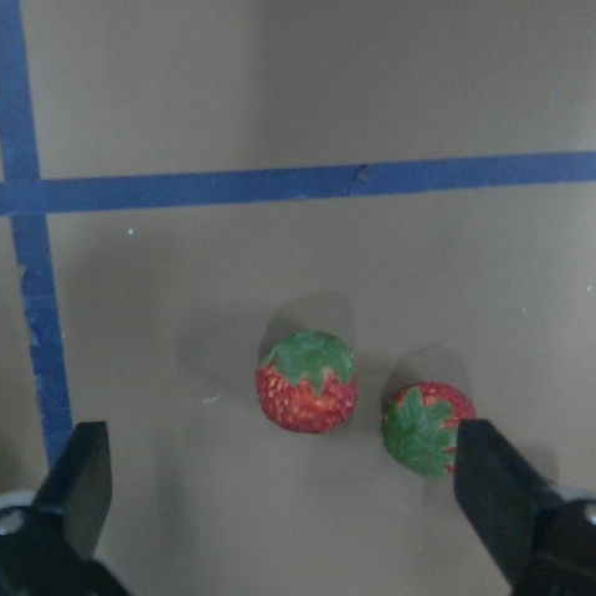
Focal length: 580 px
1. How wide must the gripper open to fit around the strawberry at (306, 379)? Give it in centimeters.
3.0 cm
